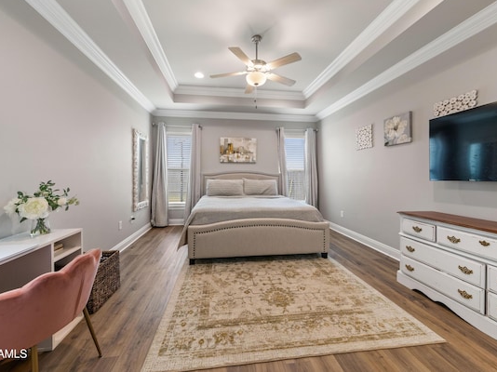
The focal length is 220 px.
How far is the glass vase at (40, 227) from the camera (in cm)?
156.8
